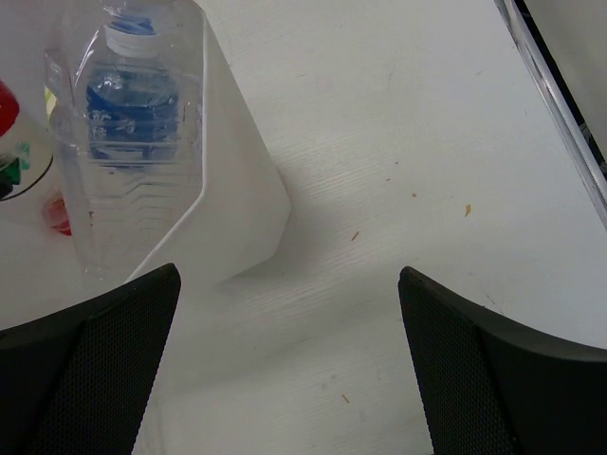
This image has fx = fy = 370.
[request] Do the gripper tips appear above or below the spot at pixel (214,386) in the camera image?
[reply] above
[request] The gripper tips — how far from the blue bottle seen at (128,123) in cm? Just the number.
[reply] 19
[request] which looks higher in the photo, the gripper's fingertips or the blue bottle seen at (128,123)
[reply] the blue bottle seen at (128,123)
